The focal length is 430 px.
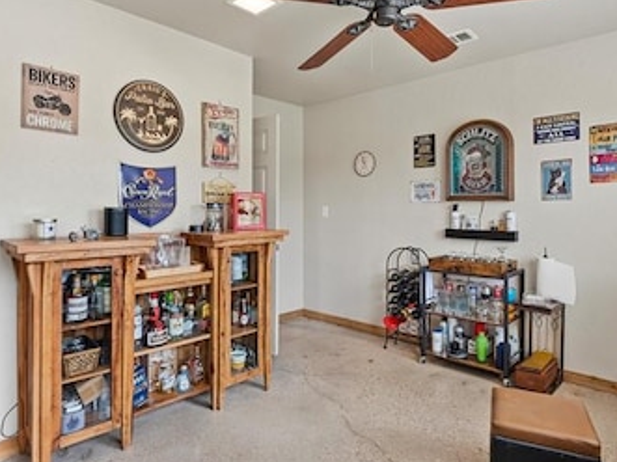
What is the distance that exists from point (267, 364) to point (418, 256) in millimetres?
1882

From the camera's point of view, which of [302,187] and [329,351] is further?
[302,187]

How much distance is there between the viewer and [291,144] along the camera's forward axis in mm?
5125

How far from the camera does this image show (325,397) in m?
3.05

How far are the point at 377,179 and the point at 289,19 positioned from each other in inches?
83.3

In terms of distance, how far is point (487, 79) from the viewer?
365 cm

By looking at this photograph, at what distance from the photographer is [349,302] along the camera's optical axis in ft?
15.7

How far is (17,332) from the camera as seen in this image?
2.37 metres

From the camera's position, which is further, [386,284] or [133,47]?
[386,284]

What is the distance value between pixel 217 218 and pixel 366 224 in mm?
1956

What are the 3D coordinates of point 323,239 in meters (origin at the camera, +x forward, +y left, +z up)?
(5.02, -0.18, -0.08)

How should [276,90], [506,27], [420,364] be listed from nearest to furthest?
1. [506,27]
2. [420,364]
3. [276,90]

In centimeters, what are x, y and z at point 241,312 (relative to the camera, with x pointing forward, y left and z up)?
(319, 50, -59)

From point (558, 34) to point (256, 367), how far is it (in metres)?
3.29

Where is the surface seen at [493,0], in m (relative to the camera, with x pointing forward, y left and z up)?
(1.72, -0.77, 0.96)

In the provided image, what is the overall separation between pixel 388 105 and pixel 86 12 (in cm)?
284

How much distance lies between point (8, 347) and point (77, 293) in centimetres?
51

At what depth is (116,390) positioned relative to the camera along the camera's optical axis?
2390 mm

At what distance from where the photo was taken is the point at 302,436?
254 cm

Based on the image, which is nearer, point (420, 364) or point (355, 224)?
point (420, 364)

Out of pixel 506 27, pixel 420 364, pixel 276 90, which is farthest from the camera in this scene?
pixel 276 90

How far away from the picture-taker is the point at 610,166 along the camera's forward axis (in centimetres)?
307

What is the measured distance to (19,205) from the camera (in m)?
2.36
